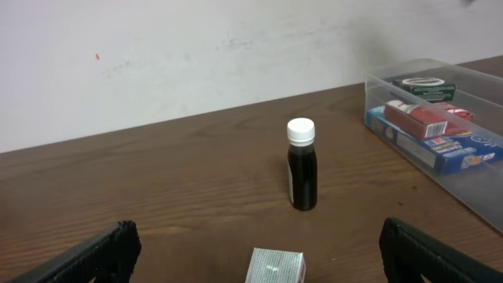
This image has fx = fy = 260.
Does the white cap seen at (301, 125) appear on the left or right relative to the tool tip?
A. left
B. right
B

left/right distance from the fingertips to the red pack seen at (418, 122)
A. 22 centimeters left
B. 22 centimeters right
B

what's the forward distance to the container seen at (472, 179) from the fingertips along the gripper's pointing direction
A. 5 centimeters
B. 9 centimeters
C. 16 centimeters
D. 3 centimeters
C

Please estimate how far the red pack seen at (418, 122) lies ahead of the gripper tips along its pointing axis.
A. 25 centimeters
B. 40 centimeters
C. 63 centimeters
D. 16 centimeters
A

